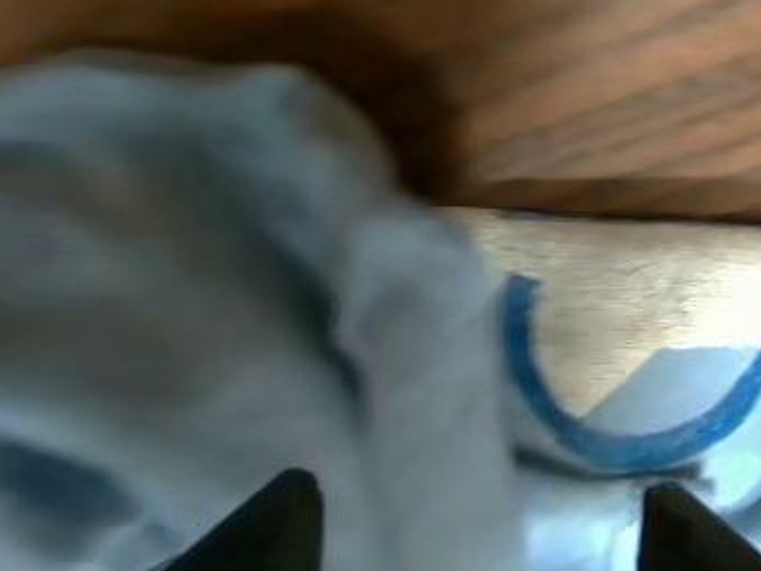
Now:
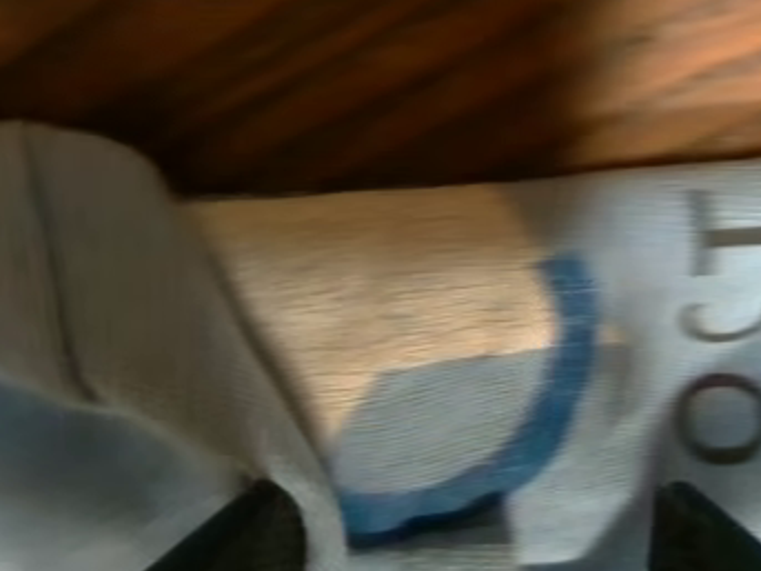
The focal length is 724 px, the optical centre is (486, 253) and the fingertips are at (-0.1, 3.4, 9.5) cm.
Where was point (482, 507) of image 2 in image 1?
[686, 455]
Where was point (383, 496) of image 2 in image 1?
[625, 438]
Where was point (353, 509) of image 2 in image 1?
[601, 447]
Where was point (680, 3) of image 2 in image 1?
out of view
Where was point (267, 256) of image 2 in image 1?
[603, 261]
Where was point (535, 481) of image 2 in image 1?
[726, 439]
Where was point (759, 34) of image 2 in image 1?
out of view
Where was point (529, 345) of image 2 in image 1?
[754, 341]
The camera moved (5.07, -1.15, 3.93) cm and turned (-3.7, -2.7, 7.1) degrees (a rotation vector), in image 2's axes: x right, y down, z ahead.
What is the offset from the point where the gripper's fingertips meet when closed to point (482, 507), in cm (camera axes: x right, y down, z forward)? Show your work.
Same point in image 1: (686, 455)
Lens distortion: small
Without the rotation = (686, 455) rotated by (3.7, 2.7, -7.1) degrees = (741, 380)
Parallax in x = 741 - 482 = 259 px
Pixels from centre = 741 - 486 = 255 px
Depth = (focal length · move right - pixels from centre · move ahead) / parallax = (724 · 5.07 - 255 · 3.93) / 259 = (3670.68 - 1002.15) / 259 = 2668.53 / 259 = 10.3 cm
Right of the camera = (x - centre x) · depth / focal length = (482 - 486) · 10.3 / 724 = -0.1 cm
Down from the camera = (y - centre y) · depth / focal length = (507 - 253) · 10.3 / 724 = 3.6 cm
Offset = (right, down, depth) - fingertips = (-0.1, 3.6, 10.3) - (-0.1, 3.4, 9.5) = (0.0, 0.2, 0.8) cm
If I closed now, would that point be between the fingertips? maybe
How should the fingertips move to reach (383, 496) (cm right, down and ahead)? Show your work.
Same point in image 1: (625, 438)
Lens distortion: small
Without the rotation = (625, 438) rotated by (3.7, 2.7, -7.1) degrees = (677, 370)
Parallax in x = 677 - 383 = 294 px
Pixels from centre = 677 - 486 = 191 px
Depth = (focal length · move right - pixels from centre · move ahead) / parallax = (724 · 5.07 - 191 · 3.93) / 294 = (3670.68 - 750.63) / 294 = 2920.05 / 294 = 9.9 cm
Right of the camera = (x - centre x) · depth / focal length = (383 - 486) · 9.9 / 724 = -1.4 cm
Down from the camera = (y - centre y) · depth / focal length = (496 - 253) · 9.9 / 724 = 3.3 cm
Offset = (right, down, depth) - fingertips = (-1.4, 3.3, 9.9) - (-0.1, 3.4, 9.5) = (-1.3, -0.1, 0.4) cm
If I closed now, would that point be between the fingertips? yes
